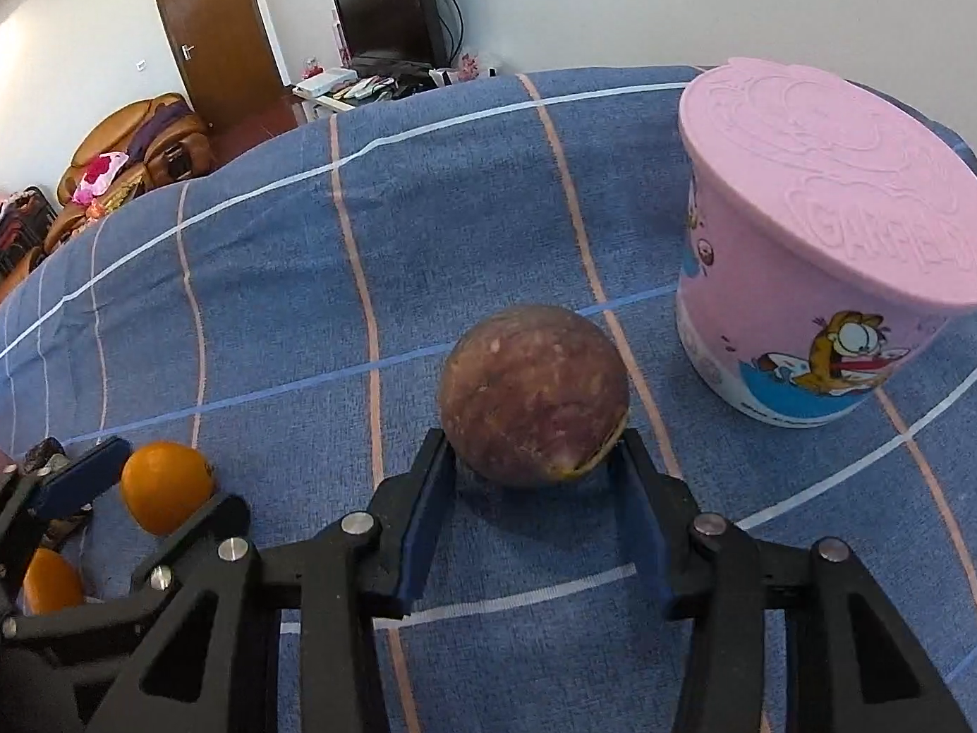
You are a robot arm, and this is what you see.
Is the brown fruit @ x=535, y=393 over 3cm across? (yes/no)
yes

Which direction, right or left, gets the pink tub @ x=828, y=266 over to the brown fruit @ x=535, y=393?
left

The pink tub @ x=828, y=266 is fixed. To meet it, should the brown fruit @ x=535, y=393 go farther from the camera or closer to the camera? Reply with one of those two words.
closer

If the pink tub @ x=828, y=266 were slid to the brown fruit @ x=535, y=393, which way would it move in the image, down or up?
down

